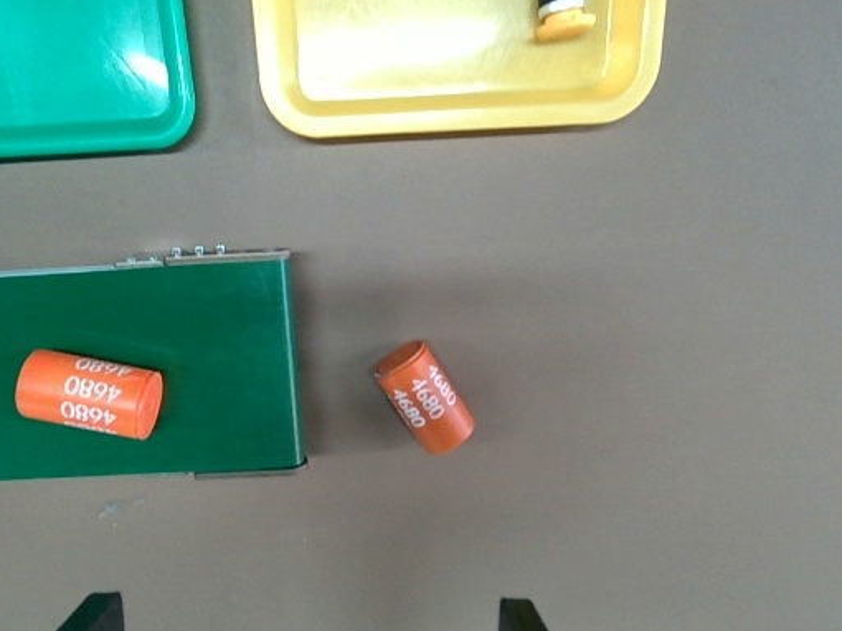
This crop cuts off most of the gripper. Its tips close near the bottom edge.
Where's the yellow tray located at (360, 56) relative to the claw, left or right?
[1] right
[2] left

[1] right

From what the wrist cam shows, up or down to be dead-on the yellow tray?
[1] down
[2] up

[2] up

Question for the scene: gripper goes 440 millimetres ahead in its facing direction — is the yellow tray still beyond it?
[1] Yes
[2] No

[2] No

